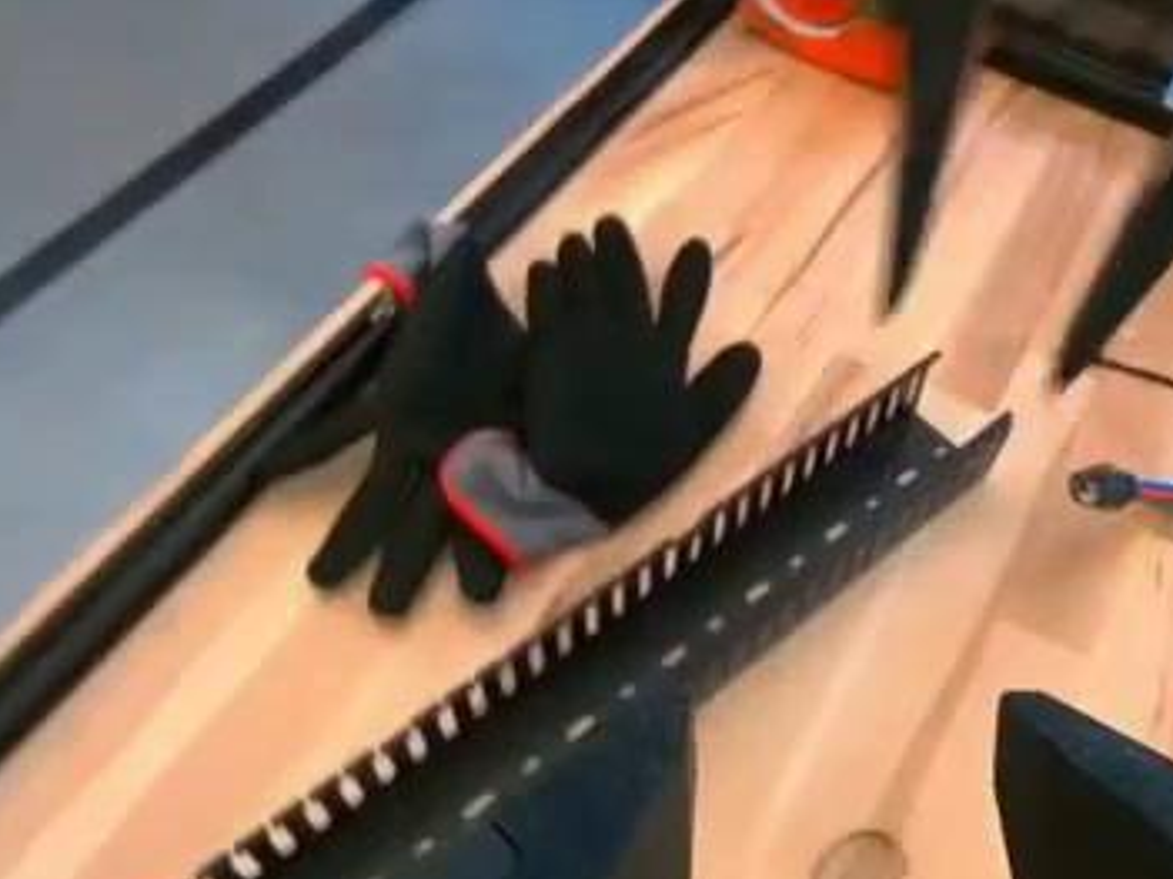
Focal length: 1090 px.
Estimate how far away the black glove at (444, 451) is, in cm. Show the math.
Physical span ≈ 13.9 cm
Edges: (330, 587), (522, 360)
Span in pixels = √((522 − 330)² + (587 − 360)²) = 297 px
Distance = focal length × physical span / span in pixels = 1090 × 13.9 / 297 = 51.0 cm
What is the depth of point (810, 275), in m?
0.613
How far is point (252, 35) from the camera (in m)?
2.176
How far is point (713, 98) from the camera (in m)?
0.694
